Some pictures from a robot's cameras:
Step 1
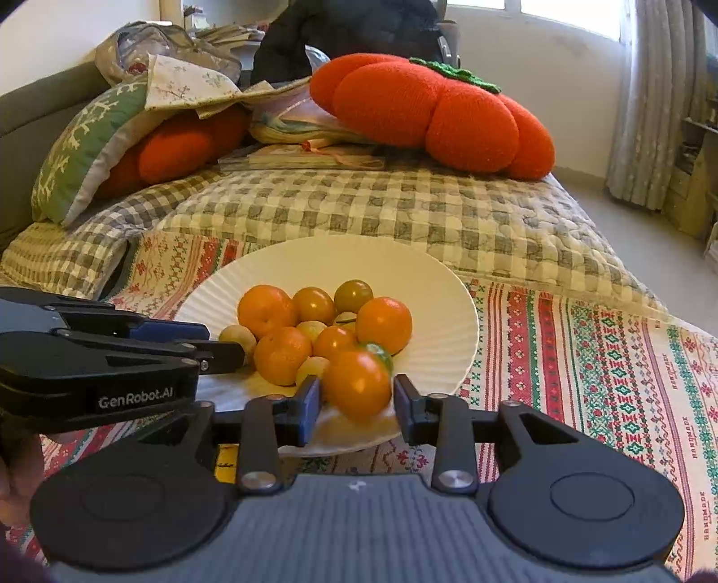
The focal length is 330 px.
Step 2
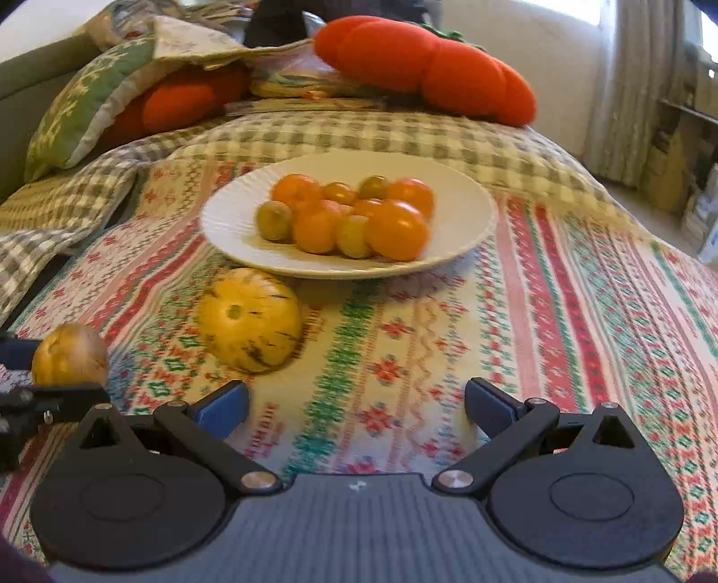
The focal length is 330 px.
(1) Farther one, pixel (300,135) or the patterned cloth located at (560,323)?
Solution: Of pixel (300,135) and the patterned cloth located at (560,323), the one with the larger depth is pixel (300,135).
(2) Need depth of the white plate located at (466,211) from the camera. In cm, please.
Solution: Judging by eye, the white plate located at (466,211) is 22.3 centimetres from the camera.
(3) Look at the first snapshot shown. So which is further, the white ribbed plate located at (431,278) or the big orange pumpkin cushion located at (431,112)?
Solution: Comparing the white ribbed plate located at (431,278) with the big orange pumpkin cushion located at (431,112), the object at greater depth is the big orange pumpkin cushion.
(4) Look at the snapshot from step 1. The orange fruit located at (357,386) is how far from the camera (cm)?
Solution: The orange fruit located at (357,386) sits 15.5 centimetres from the camera.
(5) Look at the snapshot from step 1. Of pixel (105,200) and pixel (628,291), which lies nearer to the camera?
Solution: Measured from the camera, the closer of pixel (105,200) and pixel (628,291) is pixel (628,291).
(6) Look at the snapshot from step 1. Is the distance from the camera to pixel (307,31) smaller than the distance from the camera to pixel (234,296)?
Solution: no
